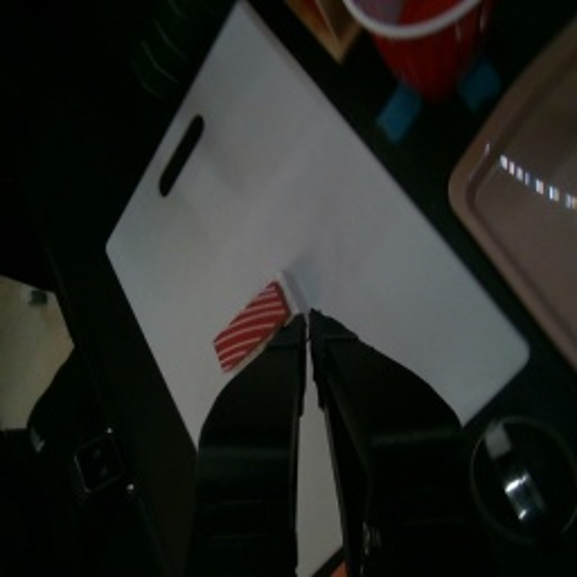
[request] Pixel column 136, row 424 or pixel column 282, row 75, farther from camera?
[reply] The farther one is pixel column 136, row 424.
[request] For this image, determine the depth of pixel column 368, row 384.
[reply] I'd say 0.088m.
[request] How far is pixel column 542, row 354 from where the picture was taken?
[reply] The camera is 0.243m from pixel column 542, row 354.
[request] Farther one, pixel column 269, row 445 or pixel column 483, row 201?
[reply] Pixel column 483, row 201 lies farther out.
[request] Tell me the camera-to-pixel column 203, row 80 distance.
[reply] It's about 0.403m away.
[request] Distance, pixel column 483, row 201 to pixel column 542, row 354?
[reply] That's roughly 0.091m.
